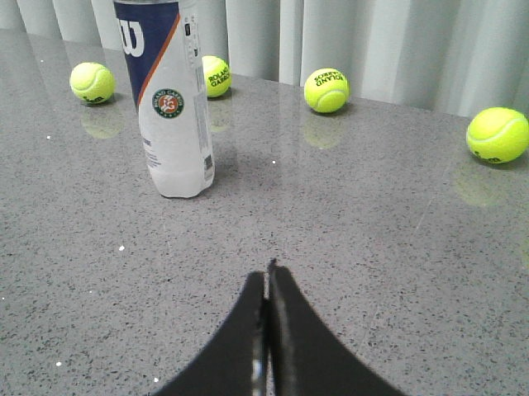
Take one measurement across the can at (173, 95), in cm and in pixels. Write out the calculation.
True span ≈ 6.6 cm
Edge pixels: (134, 100), (205, 92)
Span in pixels = sqrt((205 - 134)^2 + (100 - 92)^2) = 71 px
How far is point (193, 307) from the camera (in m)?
0.329
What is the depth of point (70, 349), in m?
0.299
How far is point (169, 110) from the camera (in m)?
0.385
